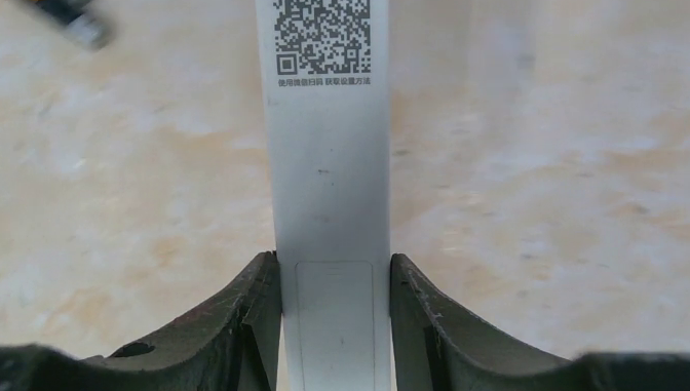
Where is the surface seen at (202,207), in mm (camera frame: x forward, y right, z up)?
(190, -61, -5)

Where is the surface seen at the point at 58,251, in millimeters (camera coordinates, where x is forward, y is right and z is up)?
(195, -127, -25)

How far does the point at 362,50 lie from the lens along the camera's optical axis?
0.116m

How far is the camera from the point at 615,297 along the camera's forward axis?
0.199m

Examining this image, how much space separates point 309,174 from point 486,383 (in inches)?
3.46

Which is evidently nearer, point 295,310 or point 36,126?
point 295,310

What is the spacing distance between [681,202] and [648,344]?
69 millimetres

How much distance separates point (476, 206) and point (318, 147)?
0.093 m

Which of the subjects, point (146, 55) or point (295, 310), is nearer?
point (295, 310)

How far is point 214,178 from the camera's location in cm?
18.6

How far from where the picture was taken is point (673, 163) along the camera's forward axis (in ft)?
0.603

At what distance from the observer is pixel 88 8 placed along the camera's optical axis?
169 mm

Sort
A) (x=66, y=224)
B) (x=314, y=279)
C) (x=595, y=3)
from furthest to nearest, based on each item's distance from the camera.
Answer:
(x=66, y=224) → (x=595, y=3) → (x=314, y=279)

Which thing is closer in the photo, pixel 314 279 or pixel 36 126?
pixel 314 279

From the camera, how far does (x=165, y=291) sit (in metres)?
0.199

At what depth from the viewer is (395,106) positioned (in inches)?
7.03

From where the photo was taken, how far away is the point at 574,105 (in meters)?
0.178

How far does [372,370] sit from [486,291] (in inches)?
3.02

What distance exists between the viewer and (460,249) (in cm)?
19.4

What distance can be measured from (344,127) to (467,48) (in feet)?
0.262

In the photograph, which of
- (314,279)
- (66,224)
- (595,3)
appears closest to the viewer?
(314,279)

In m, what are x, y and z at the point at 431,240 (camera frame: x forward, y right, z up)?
(0.193, 0.038, -0.020)

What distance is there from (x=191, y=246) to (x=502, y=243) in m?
0.136
